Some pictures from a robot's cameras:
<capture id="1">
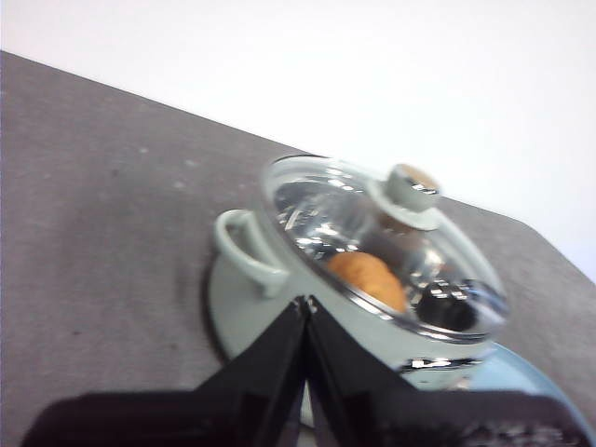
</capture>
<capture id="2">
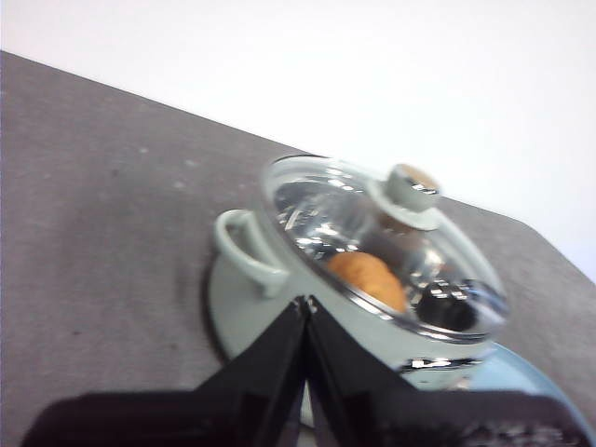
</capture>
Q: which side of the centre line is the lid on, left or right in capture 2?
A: right
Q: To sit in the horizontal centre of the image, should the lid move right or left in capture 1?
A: left
